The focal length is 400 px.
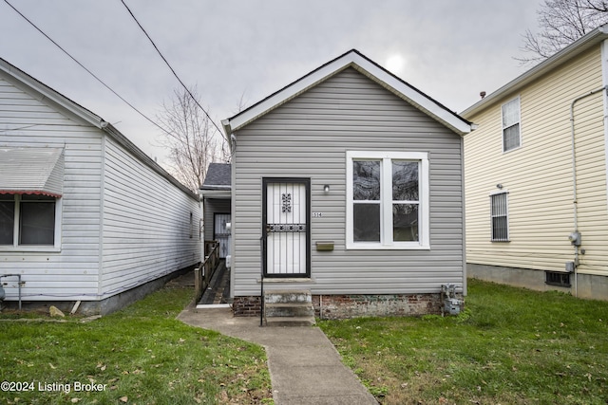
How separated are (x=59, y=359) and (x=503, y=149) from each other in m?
13.2

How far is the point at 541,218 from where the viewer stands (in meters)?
11.5

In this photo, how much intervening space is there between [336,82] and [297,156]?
1.75 meters

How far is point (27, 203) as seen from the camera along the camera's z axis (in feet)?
25.3

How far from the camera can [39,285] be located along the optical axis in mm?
7602

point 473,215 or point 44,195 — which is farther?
point 473,215

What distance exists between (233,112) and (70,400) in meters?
22.9

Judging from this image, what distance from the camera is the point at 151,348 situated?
507 centimetres

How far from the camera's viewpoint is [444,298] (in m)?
8.03

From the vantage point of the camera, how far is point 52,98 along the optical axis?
7582mm

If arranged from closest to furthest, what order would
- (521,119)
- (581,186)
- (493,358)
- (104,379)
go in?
(104,379) < (493,358) < (581,186) < (521,119)

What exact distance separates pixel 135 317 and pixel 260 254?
2632 millimetres

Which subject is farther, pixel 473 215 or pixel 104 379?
pixel 473 215

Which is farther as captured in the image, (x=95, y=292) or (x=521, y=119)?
(x=521, y=119)

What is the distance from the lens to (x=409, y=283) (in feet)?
26.3

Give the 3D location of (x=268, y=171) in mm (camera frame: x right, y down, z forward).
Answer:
(-695, -611, 7824)

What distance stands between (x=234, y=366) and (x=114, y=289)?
15.6 feet

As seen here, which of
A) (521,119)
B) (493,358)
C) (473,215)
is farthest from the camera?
(473,215)

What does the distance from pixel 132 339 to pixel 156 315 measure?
8.20 ft

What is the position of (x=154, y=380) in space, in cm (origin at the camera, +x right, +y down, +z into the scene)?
(-152, 181, 407)

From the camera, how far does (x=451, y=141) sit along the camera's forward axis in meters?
8.27

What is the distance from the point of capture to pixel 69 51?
9688 mm

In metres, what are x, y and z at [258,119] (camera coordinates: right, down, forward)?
(-0.89, -1.64, 7.87)
